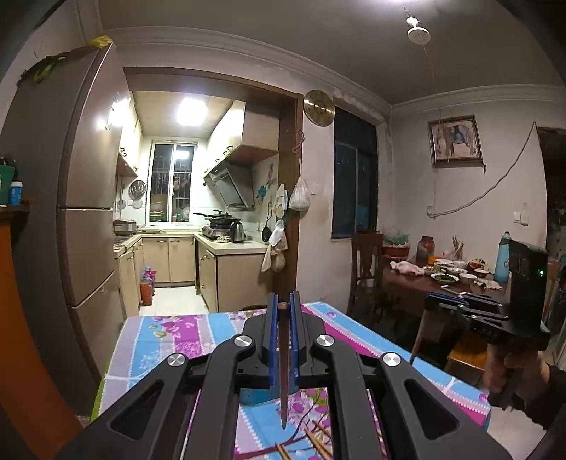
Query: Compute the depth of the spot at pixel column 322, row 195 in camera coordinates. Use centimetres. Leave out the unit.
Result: 179.1
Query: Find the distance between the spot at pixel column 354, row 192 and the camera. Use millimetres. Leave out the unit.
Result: 2135
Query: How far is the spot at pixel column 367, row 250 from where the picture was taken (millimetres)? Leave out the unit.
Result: 2106
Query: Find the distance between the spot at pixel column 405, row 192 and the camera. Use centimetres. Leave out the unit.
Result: 217.3
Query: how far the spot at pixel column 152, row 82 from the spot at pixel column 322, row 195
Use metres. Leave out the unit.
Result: 1.686
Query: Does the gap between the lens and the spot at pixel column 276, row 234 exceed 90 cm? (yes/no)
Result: Yes.
